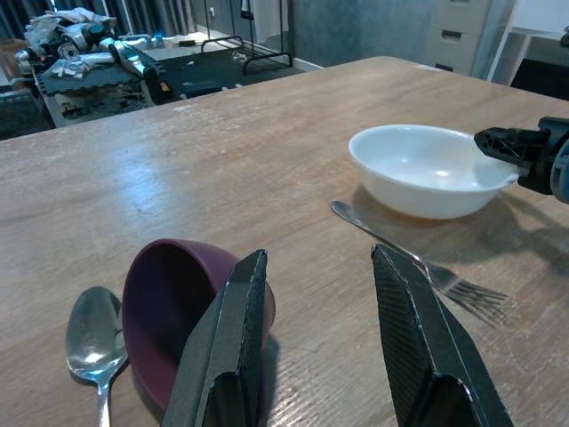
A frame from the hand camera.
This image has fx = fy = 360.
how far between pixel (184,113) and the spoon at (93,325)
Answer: 42.9 centimetres
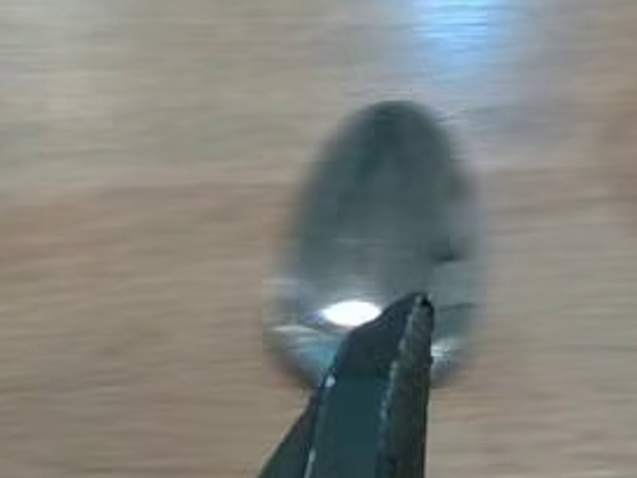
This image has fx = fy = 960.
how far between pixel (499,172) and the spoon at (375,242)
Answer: 5.1 centimetres
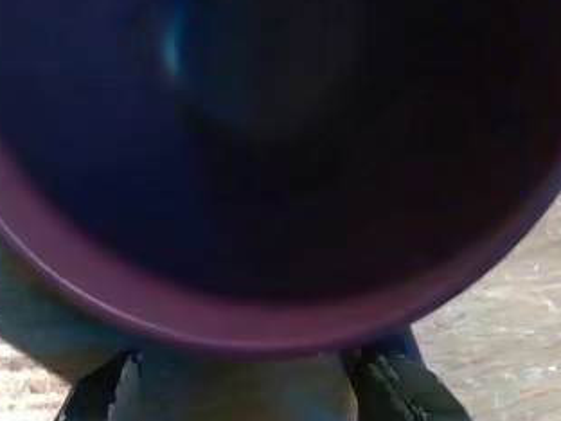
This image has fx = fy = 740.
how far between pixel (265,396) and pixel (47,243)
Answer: 4.8 centimetres
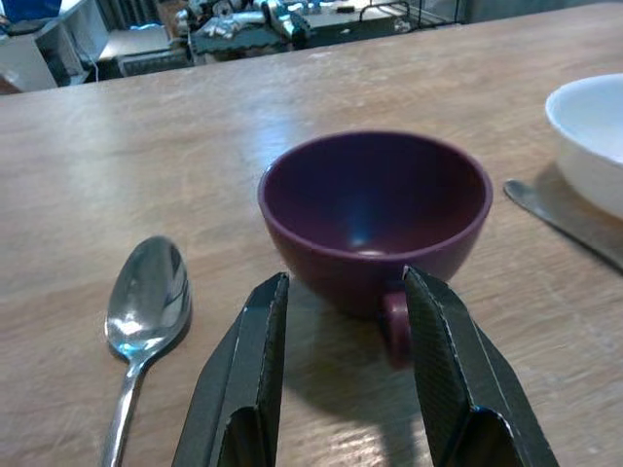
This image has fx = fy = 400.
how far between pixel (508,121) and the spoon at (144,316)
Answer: 32.9 centimetres
